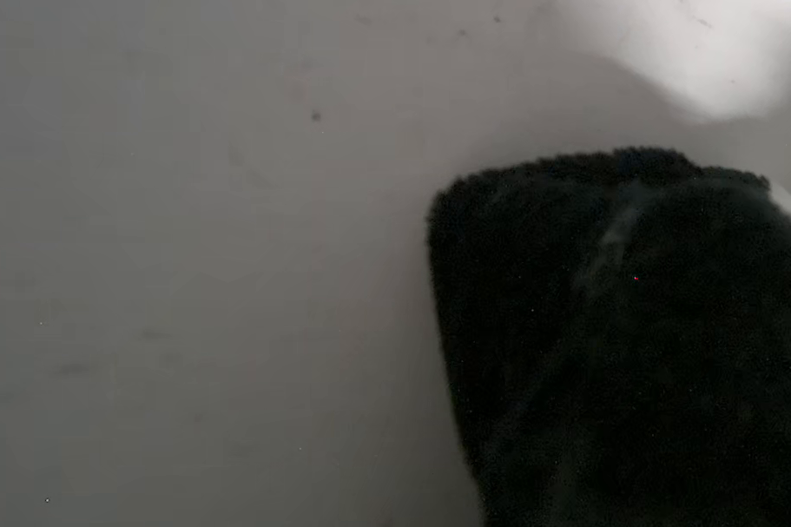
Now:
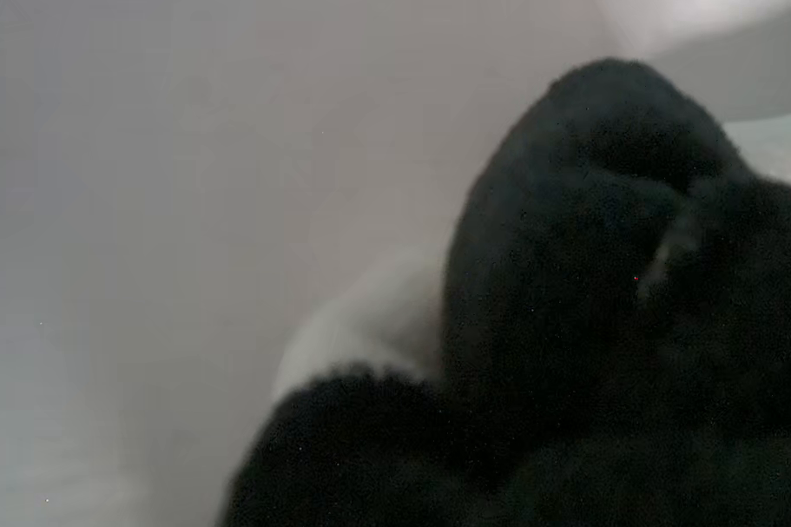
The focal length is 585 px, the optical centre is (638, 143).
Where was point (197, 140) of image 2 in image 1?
out of view
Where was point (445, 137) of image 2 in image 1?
out of view
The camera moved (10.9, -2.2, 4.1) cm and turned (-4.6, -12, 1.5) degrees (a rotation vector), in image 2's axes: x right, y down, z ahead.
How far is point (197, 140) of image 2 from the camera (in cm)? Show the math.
In image 1: out of view, so can't triangulate
Depth by eye: about 7.0 cm
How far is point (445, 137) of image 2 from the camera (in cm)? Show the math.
In image 1: out of view, so can't triangulate
Depth by eye: about 8.3 cm
